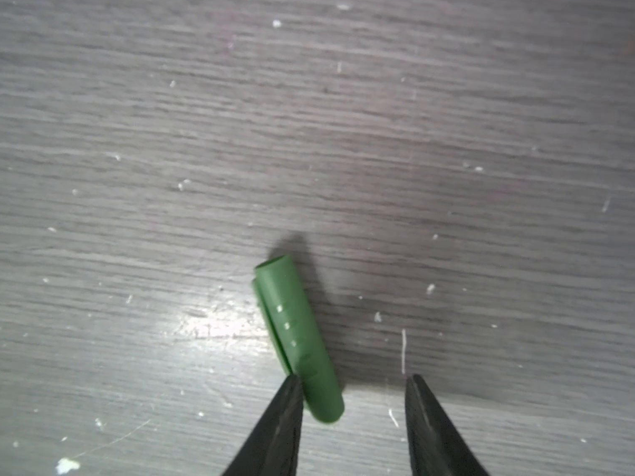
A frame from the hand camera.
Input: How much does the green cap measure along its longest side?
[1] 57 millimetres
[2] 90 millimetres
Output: [1] 57 millimetres
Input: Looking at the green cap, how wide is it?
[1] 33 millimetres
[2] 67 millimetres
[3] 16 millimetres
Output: [3] 16 millimetres
